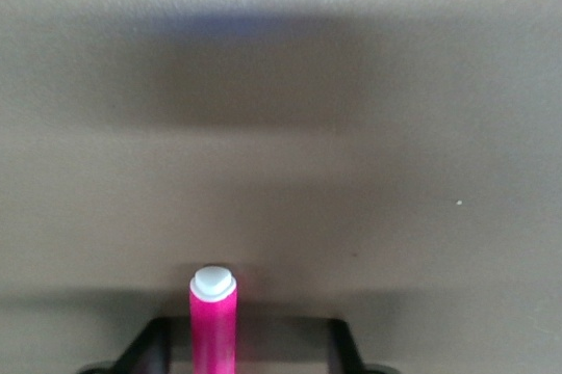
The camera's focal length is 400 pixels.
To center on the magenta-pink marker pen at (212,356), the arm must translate left.
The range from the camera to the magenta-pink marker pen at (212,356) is 141 millimeters.
